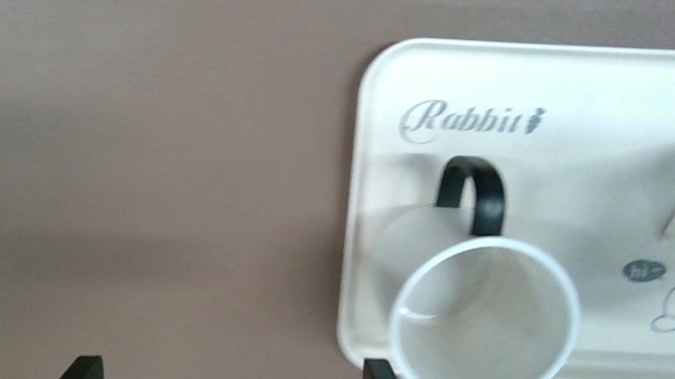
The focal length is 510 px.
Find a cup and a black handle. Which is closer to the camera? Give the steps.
Cup: pixel (486, 308), depth ≈ 33.1 cm
Black handle: pixel (488, 214), depth ≈ 25.4 cm
Comparison: 25.4 < 33.1
Answer: black handle
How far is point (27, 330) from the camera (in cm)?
35.4
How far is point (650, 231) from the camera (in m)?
0.322
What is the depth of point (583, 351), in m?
0.346
